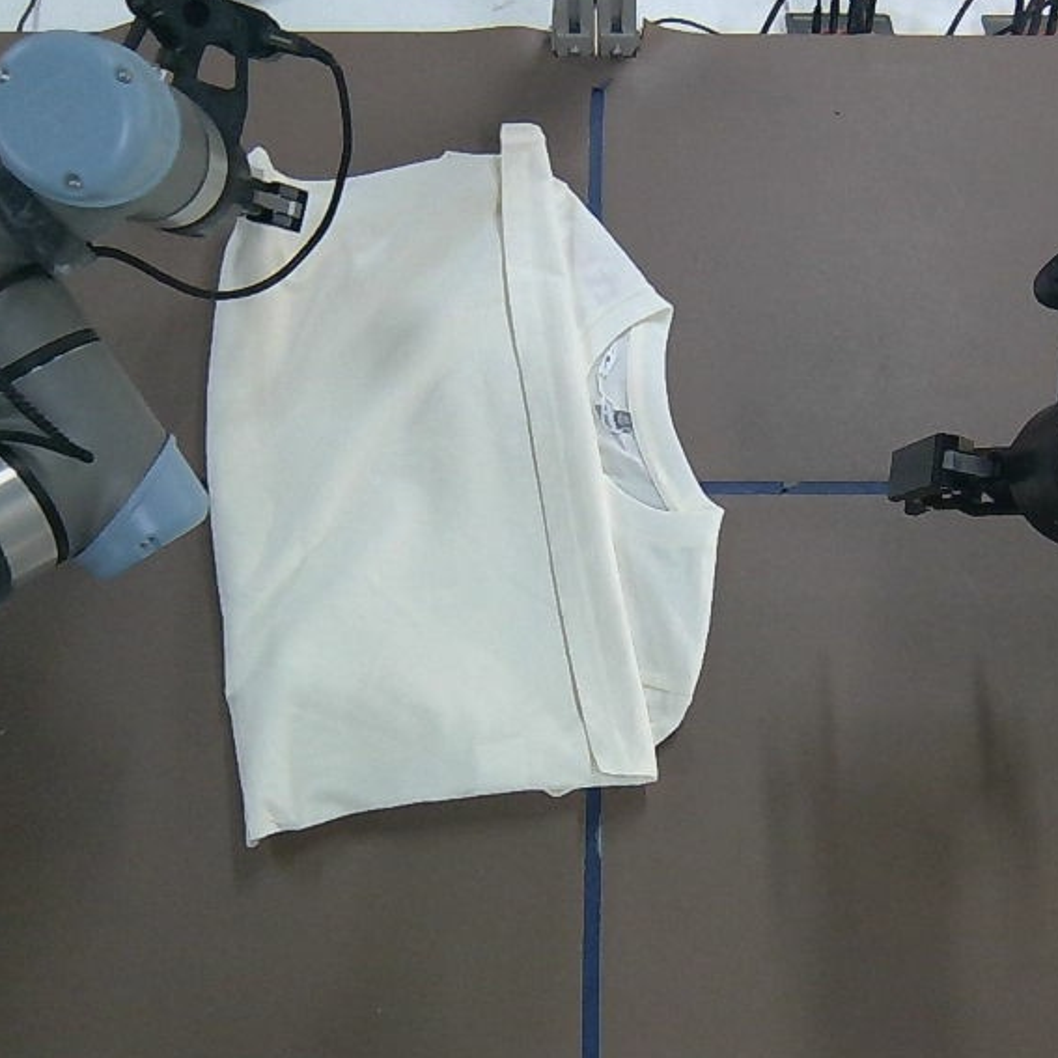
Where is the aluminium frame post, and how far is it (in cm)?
(594, 15), 99.0 cm
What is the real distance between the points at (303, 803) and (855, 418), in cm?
46.0
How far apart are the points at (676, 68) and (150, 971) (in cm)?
76.6
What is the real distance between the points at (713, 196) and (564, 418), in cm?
22.8
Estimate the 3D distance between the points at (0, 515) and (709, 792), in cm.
43.4
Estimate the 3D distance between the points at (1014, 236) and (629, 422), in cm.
33.4
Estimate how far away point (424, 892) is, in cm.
79.8
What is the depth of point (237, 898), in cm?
79.5
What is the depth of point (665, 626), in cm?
85.5
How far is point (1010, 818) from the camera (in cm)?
82.2
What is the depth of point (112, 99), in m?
0.59
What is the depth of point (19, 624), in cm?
85.7
